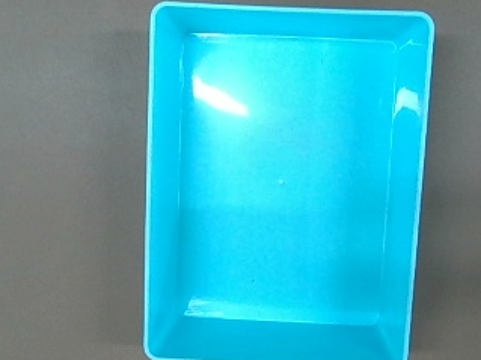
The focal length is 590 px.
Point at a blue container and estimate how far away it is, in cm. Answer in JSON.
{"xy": [288, 113], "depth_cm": 60.5}
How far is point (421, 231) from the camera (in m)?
0.618
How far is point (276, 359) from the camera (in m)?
0.548
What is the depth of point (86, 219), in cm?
62.3
